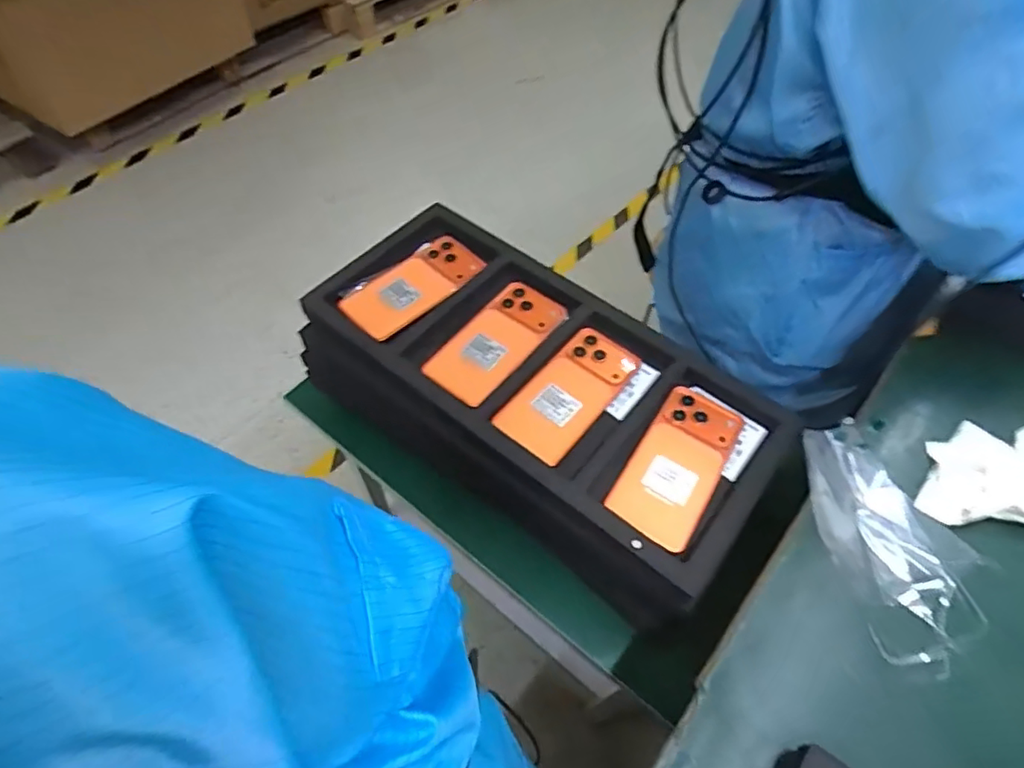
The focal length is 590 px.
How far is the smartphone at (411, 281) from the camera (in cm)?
67.3
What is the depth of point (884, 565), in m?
0.406
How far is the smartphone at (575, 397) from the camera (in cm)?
60.0
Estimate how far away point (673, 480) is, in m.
0.550
